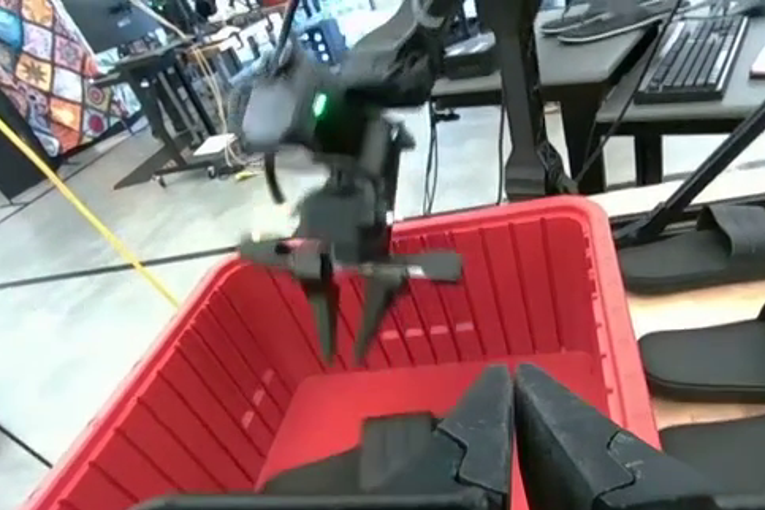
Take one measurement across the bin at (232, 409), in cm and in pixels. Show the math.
Physical size ≈ 43.7 cm
Edge pixels: (84, 432), (625, 310)
Size in the image = √((625 − 84)² + (432 − 310)²) = 555 px
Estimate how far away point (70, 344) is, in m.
2.607
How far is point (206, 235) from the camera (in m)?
3.278
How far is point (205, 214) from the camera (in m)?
3.558
